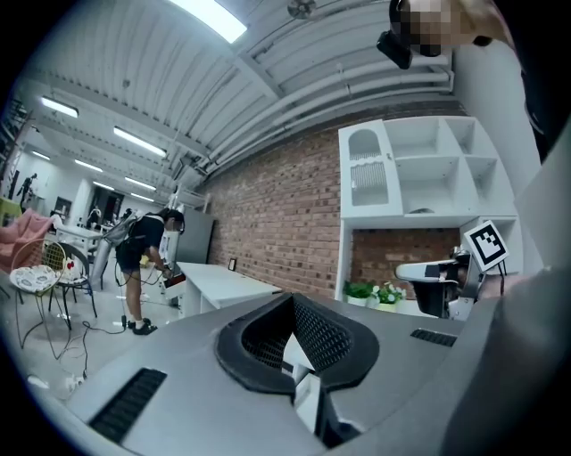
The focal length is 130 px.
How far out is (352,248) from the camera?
0.899 metres

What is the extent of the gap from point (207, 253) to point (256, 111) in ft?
7.858

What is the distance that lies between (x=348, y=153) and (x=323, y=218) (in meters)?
0.530

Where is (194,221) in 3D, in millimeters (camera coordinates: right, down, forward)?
(-1468, -99, 1847)

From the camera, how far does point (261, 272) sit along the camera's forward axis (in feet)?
4.357

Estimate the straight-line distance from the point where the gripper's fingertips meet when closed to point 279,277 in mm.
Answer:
1158

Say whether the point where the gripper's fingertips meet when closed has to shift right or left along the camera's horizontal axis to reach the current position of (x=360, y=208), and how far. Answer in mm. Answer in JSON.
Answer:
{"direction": "right", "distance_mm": 348}

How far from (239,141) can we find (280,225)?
1.574m

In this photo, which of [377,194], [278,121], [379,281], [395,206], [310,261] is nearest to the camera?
[395,206]

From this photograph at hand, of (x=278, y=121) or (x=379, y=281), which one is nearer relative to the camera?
(x=379, y=281)

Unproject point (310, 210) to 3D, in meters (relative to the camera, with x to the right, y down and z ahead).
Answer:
(0.186, -0.150, 1.167)

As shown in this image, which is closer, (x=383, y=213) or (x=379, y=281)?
(x=383, y=213)

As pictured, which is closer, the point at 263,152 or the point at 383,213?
the point at 383,213

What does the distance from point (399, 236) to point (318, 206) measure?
25.70 inches

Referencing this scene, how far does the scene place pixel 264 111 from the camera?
1.237 m

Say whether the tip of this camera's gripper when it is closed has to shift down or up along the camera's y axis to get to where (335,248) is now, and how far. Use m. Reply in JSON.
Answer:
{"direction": "down", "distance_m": 0.100}

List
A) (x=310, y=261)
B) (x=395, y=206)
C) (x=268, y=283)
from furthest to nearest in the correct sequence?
1. (x=268, y=283)
2. (x=310, y=261)
3. (x=395, y=206)

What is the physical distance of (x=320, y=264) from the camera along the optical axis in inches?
39.86

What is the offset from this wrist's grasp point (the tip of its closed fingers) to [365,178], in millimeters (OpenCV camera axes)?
(397, -317, 536)

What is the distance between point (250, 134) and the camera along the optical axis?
5.554 ft

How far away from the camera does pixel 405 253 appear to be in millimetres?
697

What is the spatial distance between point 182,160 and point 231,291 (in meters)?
3.180

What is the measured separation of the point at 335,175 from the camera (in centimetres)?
110.0

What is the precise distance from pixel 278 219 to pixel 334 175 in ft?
2.207

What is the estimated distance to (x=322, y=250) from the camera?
3.379 feet

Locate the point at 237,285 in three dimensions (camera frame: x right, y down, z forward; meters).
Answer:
(-0.429, 0.480, 1.029)

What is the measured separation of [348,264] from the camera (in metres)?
0.789
